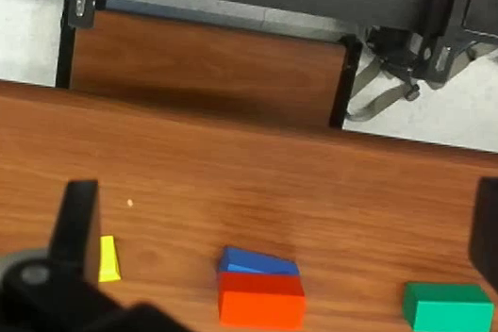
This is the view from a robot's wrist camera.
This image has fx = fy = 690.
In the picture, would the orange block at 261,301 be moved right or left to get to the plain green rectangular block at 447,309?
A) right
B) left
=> A
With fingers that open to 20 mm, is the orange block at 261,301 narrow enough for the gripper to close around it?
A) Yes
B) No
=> B
